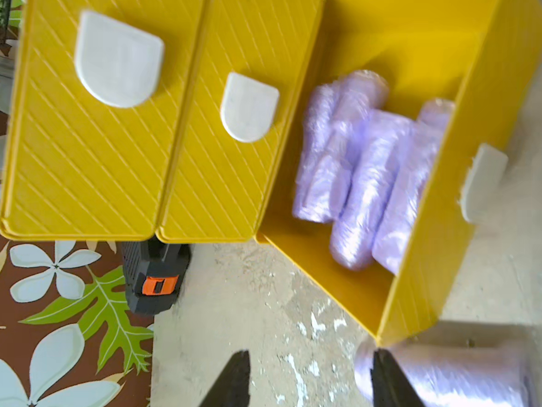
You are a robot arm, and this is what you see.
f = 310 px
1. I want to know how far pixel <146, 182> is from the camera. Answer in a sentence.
The estimated depth of pixel <146, 182> from the camera is 0.197 m.
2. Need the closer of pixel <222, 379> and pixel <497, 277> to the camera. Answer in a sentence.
Of pixel <497, 277> and pixel <222, 379>, the one nearer the lens is pixel <222, 379>.
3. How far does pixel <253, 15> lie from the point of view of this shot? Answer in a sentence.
Along the camera's viewing axis, pixel <253, 15> is 0.191 m out.
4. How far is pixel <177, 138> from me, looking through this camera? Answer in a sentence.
The camera sees pixel <177, 138> at a depth of 0.197 m.
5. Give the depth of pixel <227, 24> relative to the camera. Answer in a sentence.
Seen from the camera, pixel <227, 24> lies at a depth of 0.186 m.
